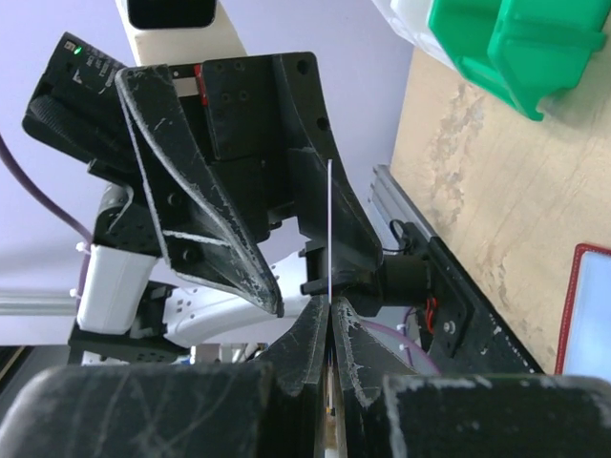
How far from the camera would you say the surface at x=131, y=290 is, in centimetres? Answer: ~42.5 cm
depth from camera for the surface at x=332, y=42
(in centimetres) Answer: ~62.6 cm
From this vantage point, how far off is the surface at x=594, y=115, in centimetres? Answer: ~26.4 cm
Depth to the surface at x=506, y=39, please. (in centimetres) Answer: ~24.8 cm
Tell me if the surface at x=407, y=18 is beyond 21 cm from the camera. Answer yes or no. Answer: yes
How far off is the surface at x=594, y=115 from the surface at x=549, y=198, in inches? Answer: ~2.6 in
